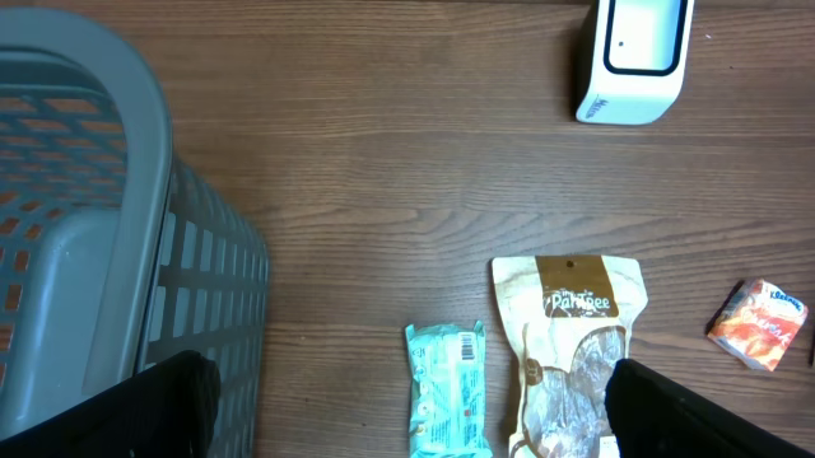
> Is the arm lined up on the grey basket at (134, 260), give or take 4 cm?
no
> Current distance from fingertips to the teal packet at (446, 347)?
31.2 cm
> Along the approach axis only, how far from the fingertips to the grey basket?
4.2 cm
